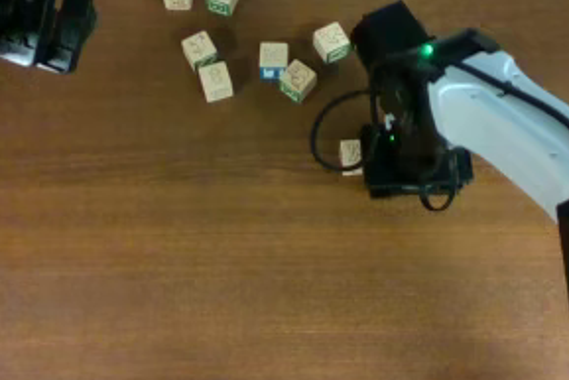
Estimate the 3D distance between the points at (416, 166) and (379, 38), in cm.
12.4
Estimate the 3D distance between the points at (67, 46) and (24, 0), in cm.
4.5
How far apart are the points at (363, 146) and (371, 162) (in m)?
0.017
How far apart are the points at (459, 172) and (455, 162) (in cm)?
1.0
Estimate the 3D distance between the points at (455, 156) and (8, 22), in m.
0.420
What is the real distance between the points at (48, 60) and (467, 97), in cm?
30.9
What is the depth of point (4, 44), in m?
0.655
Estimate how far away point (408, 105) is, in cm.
68.1
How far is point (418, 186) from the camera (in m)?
0.831
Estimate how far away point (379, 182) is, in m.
0.830
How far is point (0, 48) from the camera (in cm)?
65.6
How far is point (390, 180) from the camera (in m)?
0.831
